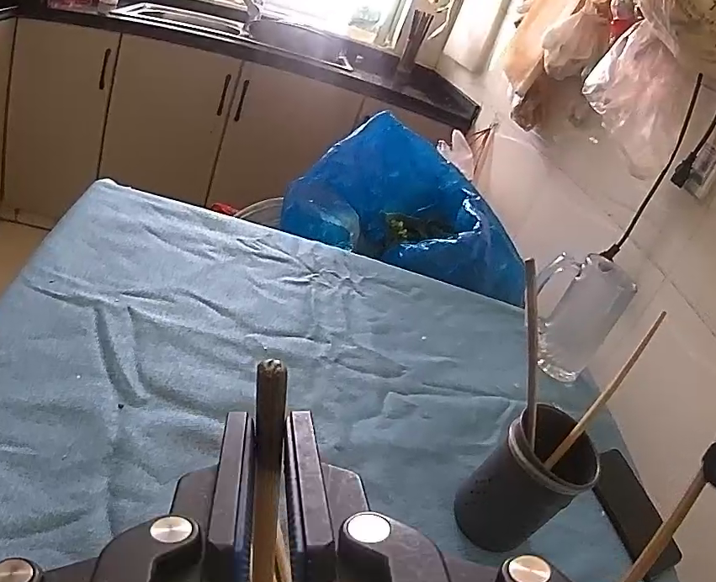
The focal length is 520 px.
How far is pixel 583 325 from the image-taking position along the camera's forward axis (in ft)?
1.973

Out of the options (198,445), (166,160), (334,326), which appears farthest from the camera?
(166,160)

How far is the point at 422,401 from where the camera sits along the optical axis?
0.491 m

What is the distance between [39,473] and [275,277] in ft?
1.111

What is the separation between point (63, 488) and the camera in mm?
271

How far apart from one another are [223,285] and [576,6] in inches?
37.15

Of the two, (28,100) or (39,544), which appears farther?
(28,100)

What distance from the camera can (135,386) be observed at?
36.3cm

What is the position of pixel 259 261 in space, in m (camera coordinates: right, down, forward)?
(-0.110, -0.034, 0.574)

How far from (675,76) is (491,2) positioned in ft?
3.146

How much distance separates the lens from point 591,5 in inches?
33.55

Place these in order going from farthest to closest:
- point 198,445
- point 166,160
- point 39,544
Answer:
point 166,160 → point 198,445 → point 39,544

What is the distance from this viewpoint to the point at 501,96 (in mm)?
1367

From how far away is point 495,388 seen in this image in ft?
1.833

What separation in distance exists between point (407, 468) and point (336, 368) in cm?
11.8

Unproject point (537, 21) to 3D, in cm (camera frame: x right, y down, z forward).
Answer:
(46.1, -64.4, 108.6)

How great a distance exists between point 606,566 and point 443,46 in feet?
5.970

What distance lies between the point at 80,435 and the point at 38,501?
0.062 meters

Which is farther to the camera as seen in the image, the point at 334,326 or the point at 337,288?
the point at 337,288

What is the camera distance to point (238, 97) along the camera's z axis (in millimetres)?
1403

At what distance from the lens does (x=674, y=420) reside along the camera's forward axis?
2.051 feet

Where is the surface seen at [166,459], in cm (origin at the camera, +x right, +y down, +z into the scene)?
(-12.9, 11.7, 32.5)

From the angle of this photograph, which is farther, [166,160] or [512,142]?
[166,160]
